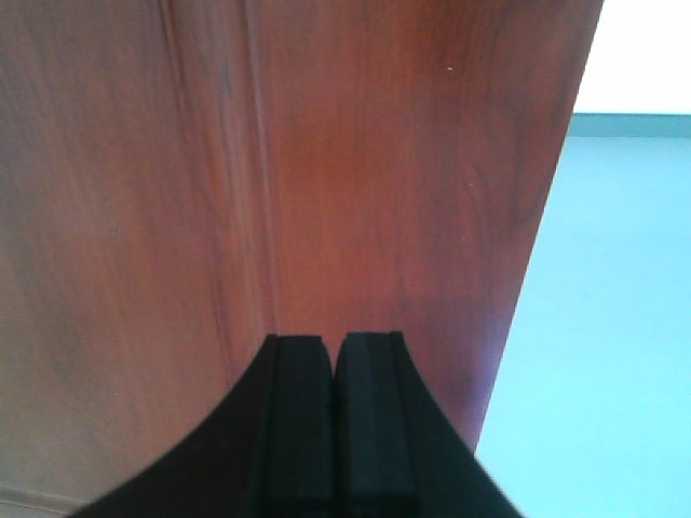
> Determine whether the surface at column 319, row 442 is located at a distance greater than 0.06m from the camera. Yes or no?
Yes
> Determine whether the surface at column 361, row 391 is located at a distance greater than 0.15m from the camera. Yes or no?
No
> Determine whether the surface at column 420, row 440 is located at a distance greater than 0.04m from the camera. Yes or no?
Yes
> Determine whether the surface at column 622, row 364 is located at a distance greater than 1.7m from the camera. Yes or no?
No
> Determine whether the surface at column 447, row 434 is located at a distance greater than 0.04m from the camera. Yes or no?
Yes
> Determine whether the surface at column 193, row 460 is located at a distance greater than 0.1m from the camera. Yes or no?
No
